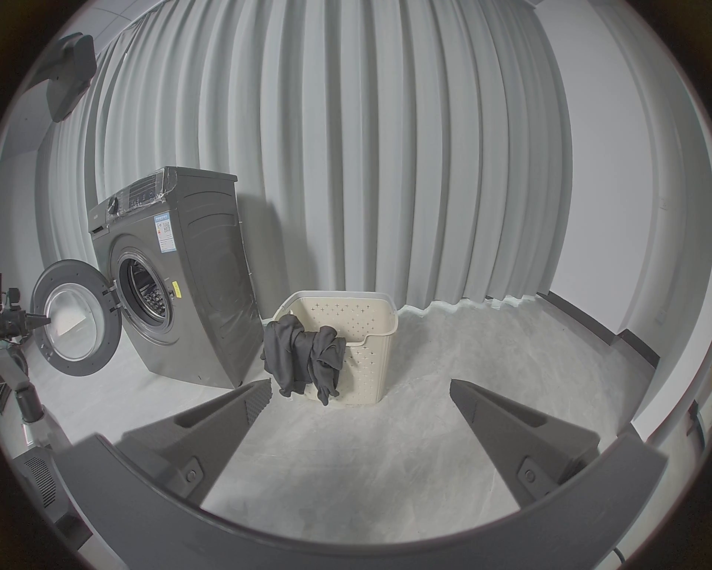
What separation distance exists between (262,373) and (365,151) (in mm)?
1163

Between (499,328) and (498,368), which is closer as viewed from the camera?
(498,368)

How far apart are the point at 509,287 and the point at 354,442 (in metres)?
1.481

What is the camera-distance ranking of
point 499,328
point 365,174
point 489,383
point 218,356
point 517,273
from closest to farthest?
point 218,356 → point 489,383 → point 365,174 → point 499,328 → point 517,273

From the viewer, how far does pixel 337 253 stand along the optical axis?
1.063 m

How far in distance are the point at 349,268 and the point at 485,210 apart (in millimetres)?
921

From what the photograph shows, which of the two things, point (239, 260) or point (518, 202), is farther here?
point (518, 202)

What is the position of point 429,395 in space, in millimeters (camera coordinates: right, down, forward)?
(288, 440, 666)

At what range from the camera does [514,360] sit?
76.5 cm

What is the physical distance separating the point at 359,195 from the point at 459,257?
2.376 feet

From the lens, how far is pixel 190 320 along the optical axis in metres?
0.513

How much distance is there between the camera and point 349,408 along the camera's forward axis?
25.12 inches

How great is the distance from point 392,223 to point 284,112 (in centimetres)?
81.0

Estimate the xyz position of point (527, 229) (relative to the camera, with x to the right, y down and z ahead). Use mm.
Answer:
(1181, -377, 1021)

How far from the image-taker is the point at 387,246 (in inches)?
42.54

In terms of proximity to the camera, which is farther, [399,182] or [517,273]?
[517,273]

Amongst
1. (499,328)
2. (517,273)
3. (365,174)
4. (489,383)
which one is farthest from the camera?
(517,273)

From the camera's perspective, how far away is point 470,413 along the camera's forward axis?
0.250ft

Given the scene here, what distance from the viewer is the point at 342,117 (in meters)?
0.776

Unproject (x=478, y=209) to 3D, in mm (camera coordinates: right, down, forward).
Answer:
(753, -457, 1013)

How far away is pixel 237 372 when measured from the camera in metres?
0.687

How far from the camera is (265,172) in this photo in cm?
87.8

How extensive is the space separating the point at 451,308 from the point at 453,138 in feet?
3.563
